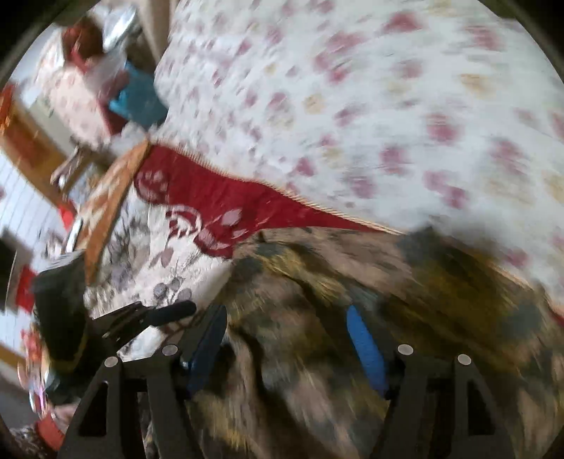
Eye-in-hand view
Locate any garment and estimate the distance from the camera (cm).

(317,282), 19.4 cm

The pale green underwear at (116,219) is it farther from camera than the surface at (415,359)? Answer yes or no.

This photo doesn't show any pale green underwear.

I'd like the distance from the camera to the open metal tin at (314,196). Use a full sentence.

The camera can't see the open metal tin from here.

